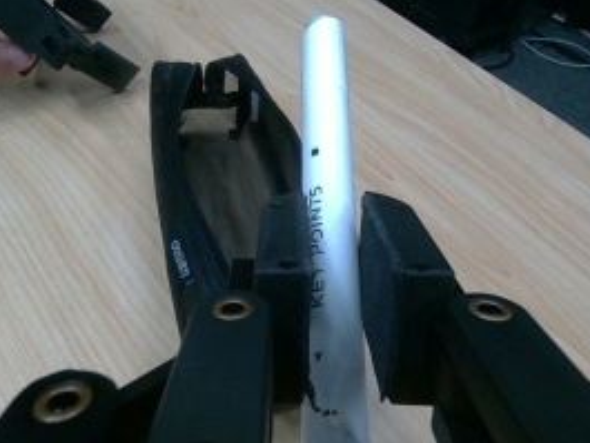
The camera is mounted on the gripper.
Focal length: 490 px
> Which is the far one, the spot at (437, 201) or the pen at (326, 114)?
spot at (437, 201)
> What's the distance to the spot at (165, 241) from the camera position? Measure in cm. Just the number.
20.7
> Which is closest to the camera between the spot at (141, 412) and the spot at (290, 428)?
spot at (141, 412)
